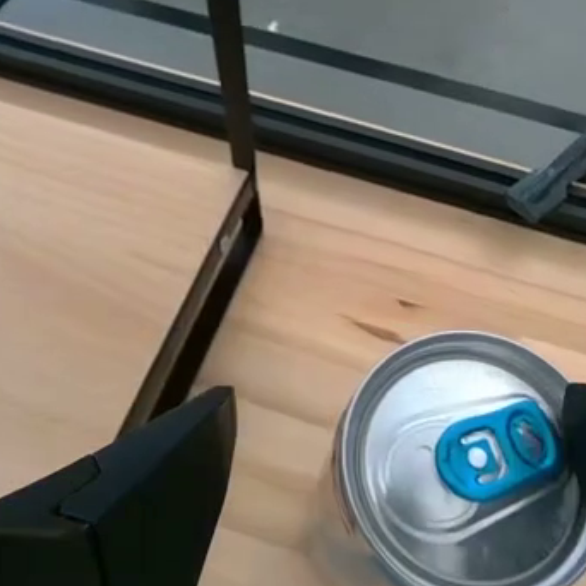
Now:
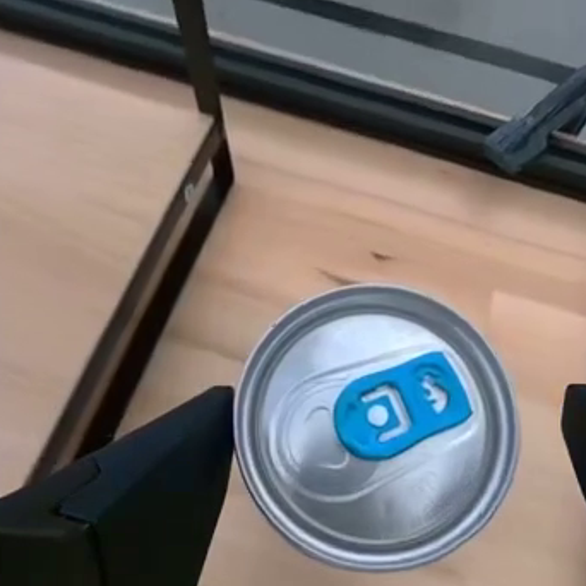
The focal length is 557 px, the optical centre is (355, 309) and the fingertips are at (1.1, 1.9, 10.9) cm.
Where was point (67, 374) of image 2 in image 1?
[111, 423]
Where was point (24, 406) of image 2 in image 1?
[66, 455]
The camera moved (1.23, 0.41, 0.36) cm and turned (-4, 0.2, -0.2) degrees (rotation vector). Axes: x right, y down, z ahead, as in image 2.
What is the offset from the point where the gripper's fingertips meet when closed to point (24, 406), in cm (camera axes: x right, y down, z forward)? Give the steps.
In image 1: (66, 455)
Lens distortion: small
Without the rotation = (66, 455) rotated by (4, -0.2, 0.2) degrees = (68, 413)
Disparity in x = 68 − 24 = 44 px
Pixels from centre = 68 − 355 = -287 px
Depth = (focal length × move right − pixels from centre × move ahead) ÷ disparity = (557 × 1.23 − (-287) × 0.36) ÷ 44 = (685.11 − (-103.32)) ÷ 44 = 788.43 ÷ 44 = 17.9 cm
Right of the camera ≈ -10.8 cm
Down from the camera ≈ 3.2 cm
Offset = (right, down, depth) − fingertips = (-10.8, 3.2, 17.9) − (1.1, 1.9, 10.9) = (-11.9, 1.3, 7.0) cm
Would the fingertips close on that exact spot? no
